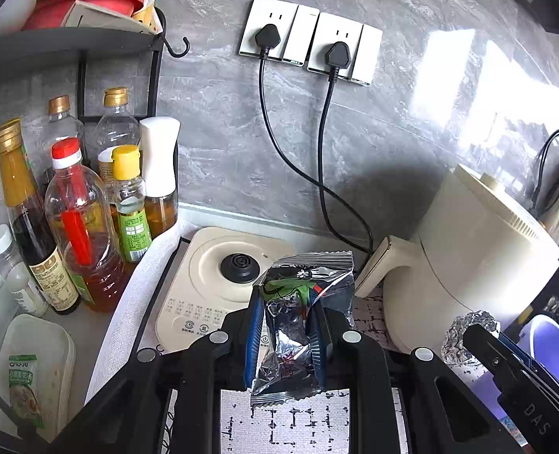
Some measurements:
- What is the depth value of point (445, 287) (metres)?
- 0.228 metres
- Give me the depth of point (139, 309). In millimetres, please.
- 262 millimetres
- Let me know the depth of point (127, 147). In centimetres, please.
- 22.7 centimetres
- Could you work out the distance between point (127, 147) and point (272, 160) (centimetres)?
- 20.4 centimetres
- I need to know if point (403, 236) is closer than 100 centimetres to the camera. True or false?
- True
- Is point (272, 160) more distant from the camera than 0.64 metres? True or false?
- False
